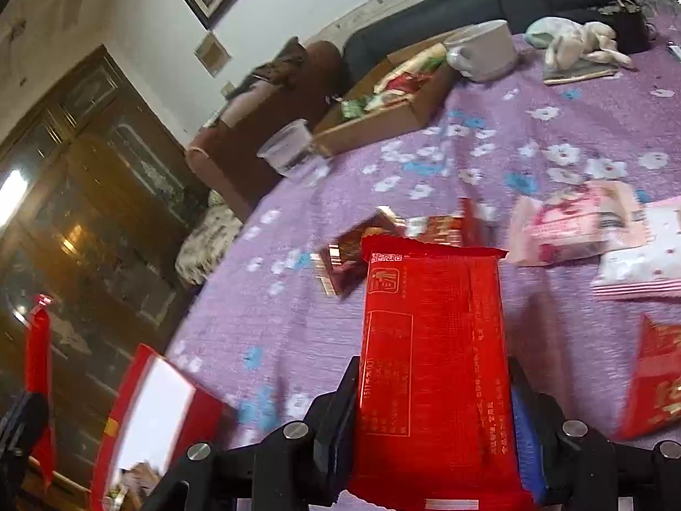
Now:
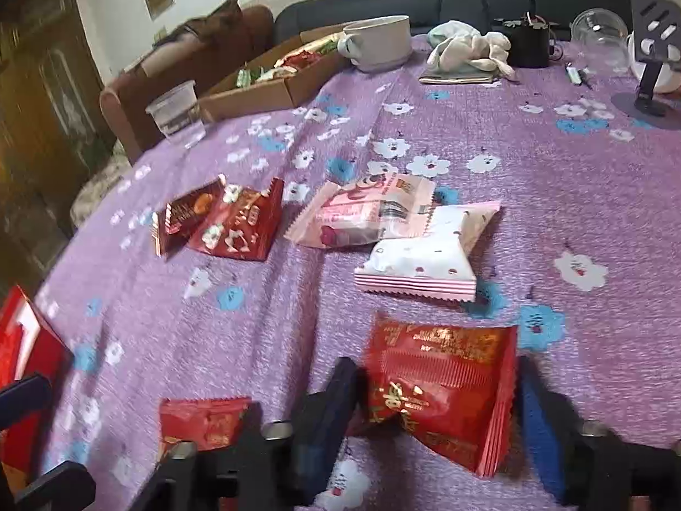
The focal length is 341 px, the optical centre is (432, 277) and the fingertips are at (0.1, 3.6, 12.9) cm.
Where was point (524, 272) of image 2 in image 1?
out of view
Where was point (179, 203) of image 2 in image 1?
[344, 240]
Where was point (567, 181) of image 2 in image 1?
out of view
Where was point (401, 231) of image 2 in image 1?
[625, 241]
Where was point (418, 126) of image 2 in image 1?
[575, 129]
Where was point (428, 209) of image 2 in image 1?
[642, 215]
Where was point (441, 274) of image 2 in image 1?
[676, 273]
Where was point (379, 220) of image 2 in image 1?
[600, 232]
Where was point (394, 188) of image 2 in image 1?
[604, 198]
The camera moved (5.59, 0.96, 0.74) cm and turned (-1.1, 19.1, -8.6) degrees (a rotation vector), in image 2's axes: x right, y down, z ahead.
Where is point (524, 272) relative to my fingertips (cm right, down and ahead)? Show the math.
Match in image 1: out of view, so can't triangulate
Depth by eye ≈ 15.2 cm
Right of the camera = (x - centre x) * depth / focal length = (524 - 432) * 15.2 / 341 = 4.1 cm
Down from the camera = (y - centre y) * depth / focal length = (272 - 277) * 15.2 / 341 = -0.2 cm
From the fingertips = (right, down, depth) - fingertips = (4.1, -0.2, 15.2) - (0.1, 3.6, 12.9) = (4.0, -3.8, 2.3) cm
Between the fingers? no
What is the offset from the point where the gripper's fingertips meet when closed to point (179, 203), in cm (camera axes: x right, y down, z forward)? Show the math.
Match in image 1: (344, 240)
Lens distortion: too large to triangulate
Depth by eye ≈ 20.3 cm
Right of the camera ≈ -19.3 cm
Down from the camera ≈ -5.7 cm
From the fingertips = (right, down, depth) - fingertips = (-19.3, -5.7, 20.3) - (0.1, 3.6, 12.9) = (-19.4, -9.3, 7.4) cm
Between the fingers? no
